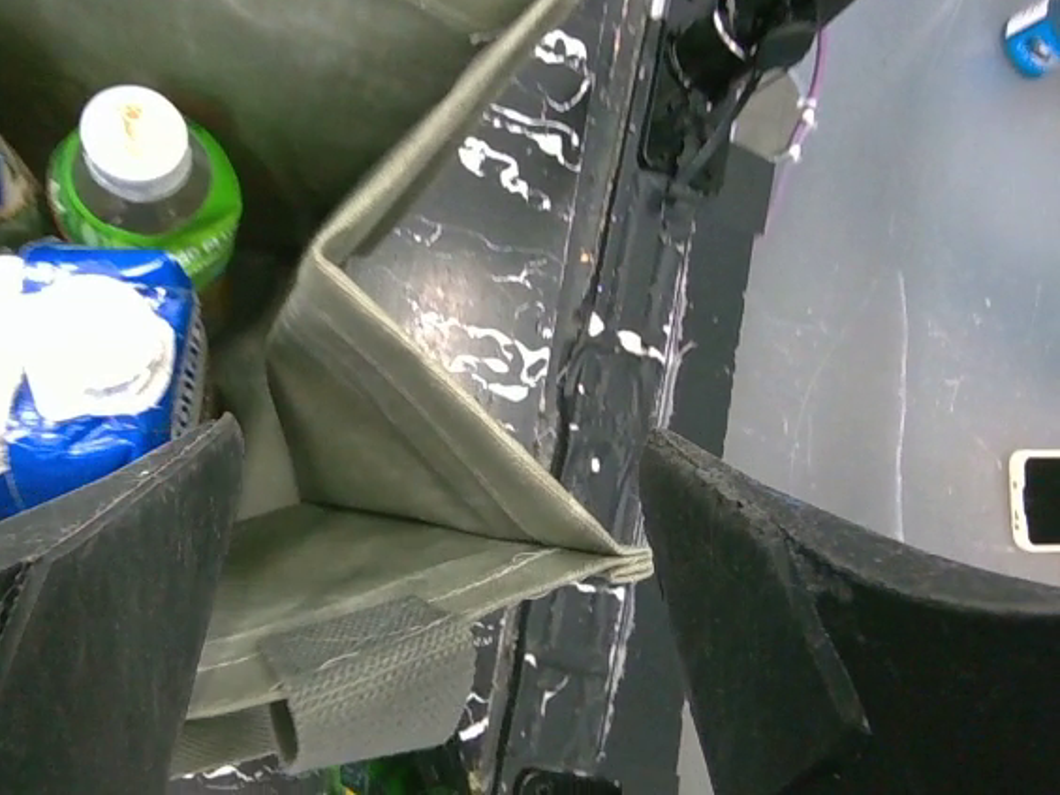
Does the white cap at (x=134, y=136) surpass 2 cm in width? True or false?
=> True
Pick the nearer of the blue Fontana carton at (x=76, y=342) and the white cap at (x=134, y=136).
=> The blue Fontana carton
